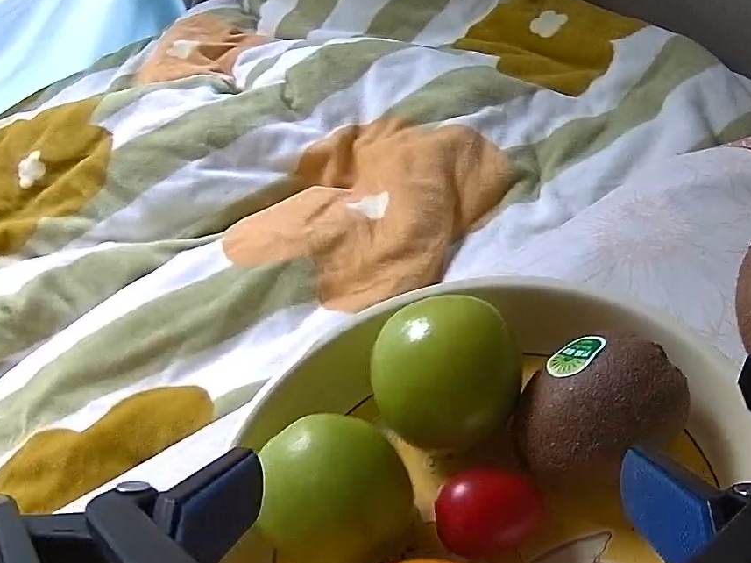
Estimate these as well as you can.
**0.02 meters wide hole, the small red tomato @ <490, 510> pass or not
Return a boolean.**
False

**What's the distance from my viewpoint to the stickered kiwi @ <604, 401>? Answer in meters. Answer in a sentence.**
The stickered kiwi @ <604, 401> has a depth from the camera of 0.205 meters.

**At what distance from the camera does the small red tomato @ <490, 510> appear? Answer in meters. Answer in a sentence.**
The small red tomato @ <490, 510> lies at roughly 0.202 meters from the camera.

